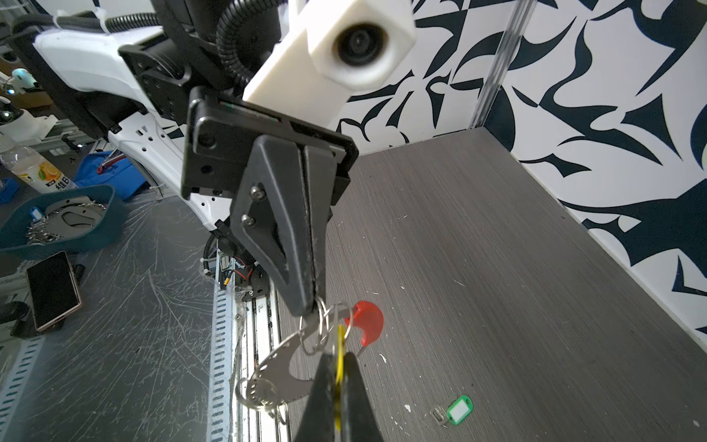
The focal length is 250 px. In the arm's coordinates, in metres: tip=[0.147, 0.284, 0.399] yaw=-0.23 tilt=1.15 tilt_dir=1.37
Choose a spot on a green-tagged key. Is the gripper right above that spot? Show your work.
Green-tagged key: at (458, 409)
Spot straight below the gripper: (351, 420)
Gap right in the image ≈ 0.170 m
Gap up in the image ≈ 0.011 m
Image right, in the arm's axes = (cos(yaw), sin(yaw)) = (cos(-0.23), sin(-0.23)) = (0.974, -0.228)
Image up, in the arm's axes = (-sin(yaw), cos(yaw)) = (0.228, 0.974)
Move = gap right × image right + gap up × image up = 0.170 × (0.974, -0.228) + 0.011 × (0.228, 0.974) = (0.168, -0.028) m
Goal = tip + move = (0.147, 0.284) + (0.168, -0.028) = (0.315, 0.256) m
Distance to move = √(0.168² + (-0.028)²) = 0.170 m
Lined up (within 0.02 m)? 0.170 ≥ 0.02, so no
